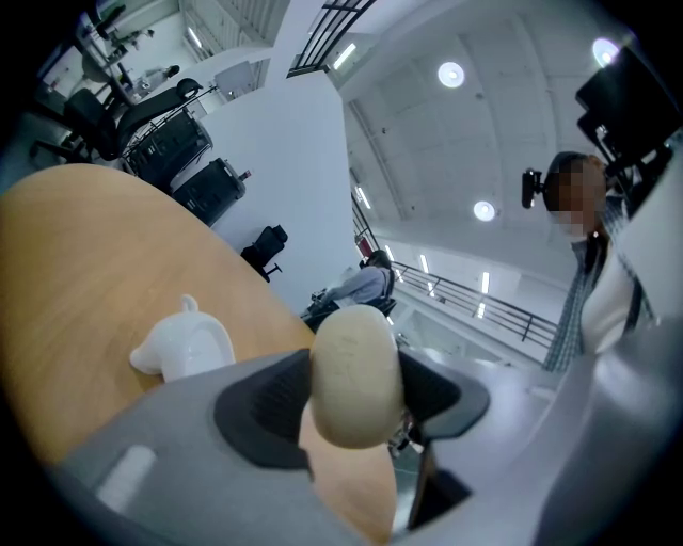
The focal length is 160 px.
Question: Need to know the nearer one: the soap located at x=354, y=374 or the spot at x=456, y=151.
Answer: Closer: the soap located at x=354, y=374

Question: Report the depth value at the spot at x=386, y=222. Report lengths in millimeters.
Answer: Estimated at 6798 mm.

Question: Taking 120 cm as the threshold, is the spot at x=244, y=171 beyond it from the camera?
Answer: Yes.

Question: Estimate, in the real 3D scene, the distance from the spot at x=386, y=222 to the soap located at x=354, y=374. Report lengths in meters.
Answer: Somewhere around 7.31 m.

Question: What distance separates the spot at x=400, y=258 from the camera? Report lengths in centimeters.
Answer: The camera is 722 cm from the spot at x=400, y=258.

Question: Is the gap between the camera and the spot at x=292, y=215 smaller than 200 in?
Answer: Yes.

